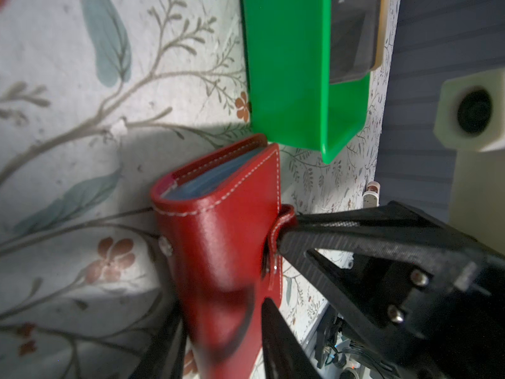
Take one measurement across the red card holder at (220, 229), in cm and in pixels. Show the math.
Real size ~ 10.5 cm
Opposite edges: (209, 154), (256, 356)
Apparent size = sqrt((256 - 209)**2 + (356 - 154)**2) = 207 px
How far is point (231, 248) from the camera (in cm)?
7.9
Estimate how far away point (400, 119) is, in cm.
52.5
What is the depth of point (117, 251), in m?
0.072
